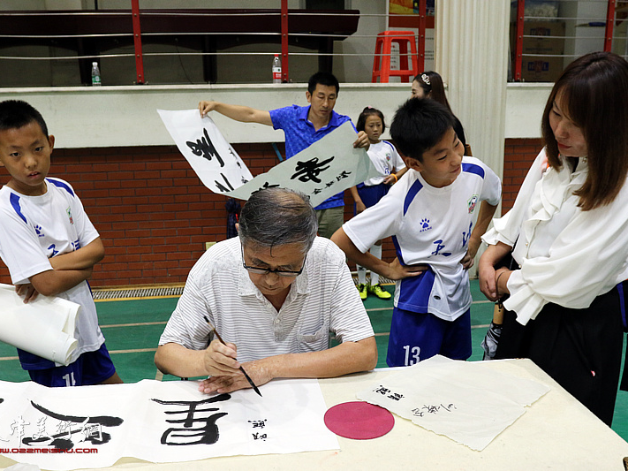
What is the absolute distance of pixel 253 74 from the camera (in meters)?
7.39

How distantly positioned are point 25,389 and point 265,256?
0.79 m

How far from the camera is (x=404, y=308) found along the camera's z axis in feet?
7.08

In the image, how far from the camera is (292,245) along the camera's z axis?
1459mm

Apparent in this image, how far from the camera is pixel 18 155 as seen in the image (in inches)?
84.8

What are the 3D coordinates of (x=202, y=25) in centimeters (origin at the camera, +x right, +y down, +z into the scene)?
(-125, -237, 590)

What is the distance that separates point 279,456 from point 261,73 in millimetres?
6778

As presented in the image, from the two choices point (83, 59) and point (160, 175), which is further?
point (83, 59)

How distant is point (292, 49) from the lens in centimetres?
696

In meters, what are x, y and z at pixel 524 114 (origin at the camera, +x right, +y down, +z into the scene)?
(2.05, -1.18, 5.09)

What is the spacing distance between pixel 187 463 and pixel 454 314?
131 centimetres

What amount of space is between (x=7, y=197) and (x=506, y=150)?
4516 mm

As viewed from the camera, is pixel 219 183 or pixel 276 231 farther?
pixel 219 183

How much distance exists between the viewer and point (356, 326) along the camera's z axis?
169cm

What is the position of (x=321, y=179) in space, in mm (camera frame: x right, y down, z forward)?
(42, -332, 3123)

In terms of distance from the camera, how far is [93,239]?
246cm

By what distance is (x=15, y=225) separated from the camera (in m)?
2.10

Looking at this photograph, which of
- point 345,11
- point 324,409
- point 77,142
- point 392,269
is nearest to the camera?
point 324,409

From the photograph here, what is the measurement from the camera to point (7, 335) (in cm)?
204

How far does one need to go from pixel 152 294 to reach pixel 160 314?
1.86ft

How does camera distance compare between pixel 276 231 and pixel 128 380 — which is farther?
pixel 128 380

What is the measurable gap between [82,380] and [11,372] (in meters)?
1.43

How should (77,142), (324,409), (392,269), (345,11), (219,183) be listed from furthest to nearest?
(345,11) > (77,142) > (219,183) > (392,269) > (324,409)
